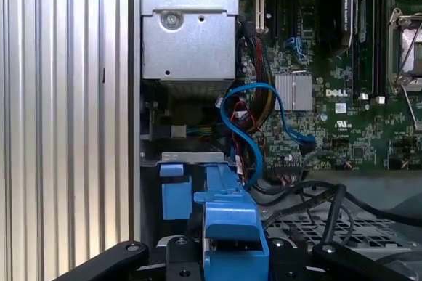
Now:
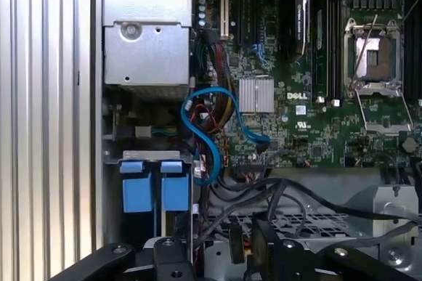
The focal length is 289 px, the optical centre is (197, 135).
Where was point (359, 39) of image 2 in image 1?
[405, 31]
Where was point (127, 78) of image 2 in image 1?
[167, 72]
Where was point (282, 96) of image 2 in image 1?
[320, 93]
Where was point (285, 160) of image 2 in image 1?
[323, 162]
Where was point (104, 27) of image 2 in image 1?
[143, 16]
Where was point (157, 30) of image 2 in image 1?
[201, 19]
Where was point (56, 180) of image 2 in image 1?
[81, 182]
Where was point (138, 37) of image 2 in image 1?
[179, 27]
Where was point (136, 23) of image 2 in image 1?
[177, 12]
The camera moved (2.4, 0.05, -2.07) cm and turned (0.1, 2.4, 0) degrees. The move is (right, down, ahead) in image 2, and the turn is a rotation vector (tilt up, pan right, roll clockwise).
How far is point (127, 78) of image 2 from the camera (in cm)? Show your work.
In image 1: (167, 72)
Lens distortion: small
Without the rotation = (167, 72) rotated by (-0.1, -2.4, 0) degrees = (155, 72)
Disparity in x = 155 - 127 = 28 px
Pixels from centre = 155 - 197 = -42 px
Depth = (focal length * move right - pixels from centre * move ahead) / disparity = (289 * 2.4 - (-42) * (-2.07)) / 28 = (693.6 - 86.94) / 28 = 606.66 / 28 = 21.7 cm
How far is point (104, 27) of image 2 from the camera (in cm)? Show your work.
In image 1: (143, 16)
Lens distortion: small
Without the rotation = (143, 16) rotated by (-0.1, -2.4, 0) degrees = (130, 16)
Disparity in x = 130 - 104 = 26 px
Pixels from centre = 130 - 197 = -67 px
Depth = (focal length * move right - pixels from centre * move ahead) / disparity = (289 * 2.4 - (-67) * (-2.07)) / 26 = (693.6 - 138.69) / 26 = 554.91 / 26 = 21.3 cm
